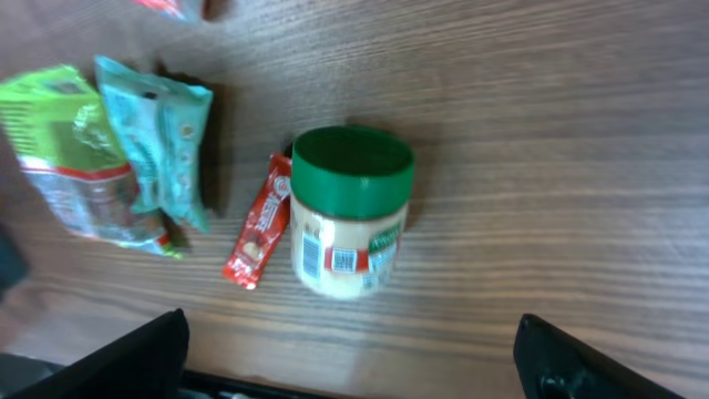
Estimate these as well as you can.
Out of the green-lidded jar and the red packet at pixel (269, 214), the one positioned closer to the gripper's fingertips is the green-lidded jar.
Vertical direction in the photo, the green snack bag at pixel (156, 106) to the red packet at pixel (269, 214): down.
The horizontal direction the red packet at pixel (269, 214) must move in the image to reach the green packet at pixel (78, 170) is left.
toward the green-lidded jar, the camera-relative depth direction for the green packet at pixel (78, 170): closer
